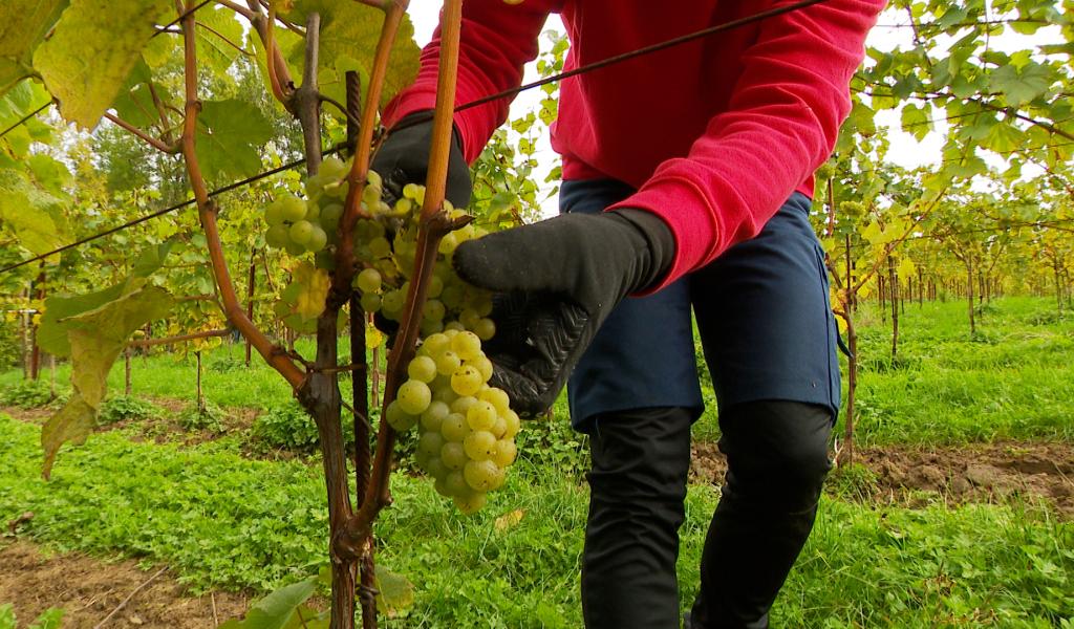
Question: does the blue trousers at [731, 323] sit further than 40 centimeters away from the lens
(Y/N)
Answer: Y

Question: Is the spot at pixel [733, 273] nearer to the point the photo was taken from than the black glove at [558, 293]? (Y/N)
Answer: N

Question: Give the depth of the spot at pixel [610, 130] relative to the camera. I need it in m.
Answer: Depth: 1.079 meters.

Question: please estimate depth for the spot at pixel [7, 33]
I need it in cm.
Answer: It's roughly 59.8 centimeters from the lens.

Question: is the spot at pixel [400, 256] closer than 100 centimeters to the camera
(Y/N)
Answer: Y

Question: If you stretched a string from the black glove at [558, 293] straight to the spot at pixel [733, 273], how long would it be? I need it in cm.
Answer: Straight line: 42.9 centimeters.

